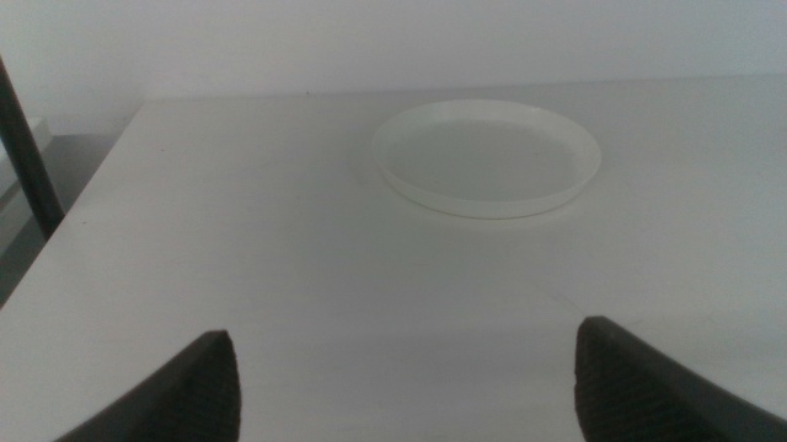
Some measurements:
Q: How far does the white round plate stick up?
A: It stands 0.017m high.
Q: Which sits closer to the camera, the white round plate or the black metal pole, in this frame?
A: The black metal pole, it seems.
